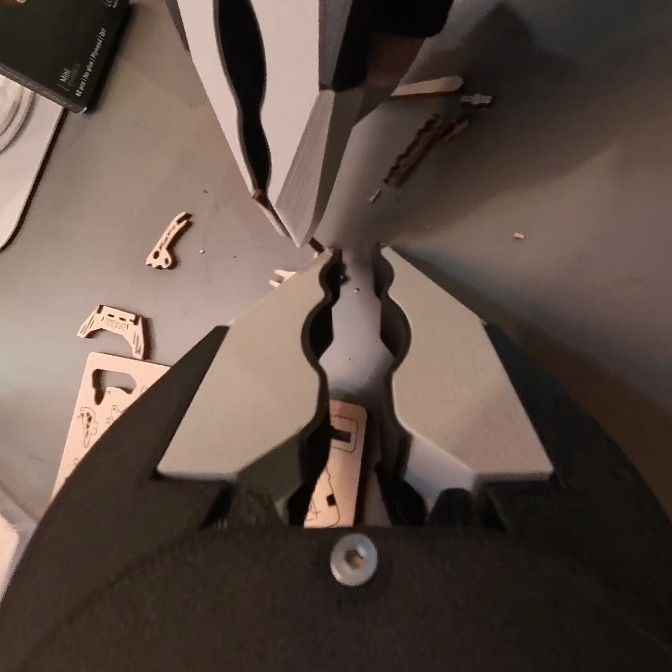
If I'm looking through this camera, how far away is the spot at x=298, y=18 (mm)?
About 78 millimeters.
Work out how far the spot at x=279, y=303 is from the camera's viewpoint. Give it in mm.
Somewhere near 103 millimeters.
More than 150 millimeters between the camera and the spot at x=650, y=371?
no
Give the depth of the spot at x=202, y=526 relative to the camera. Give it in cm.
6.1 centimeters.
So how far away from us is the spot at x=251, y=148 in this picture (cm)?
It's 12.0 centimeters away.
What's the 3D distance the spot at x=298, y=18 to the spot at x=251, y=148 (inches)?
Best guess: 1.8 inches.
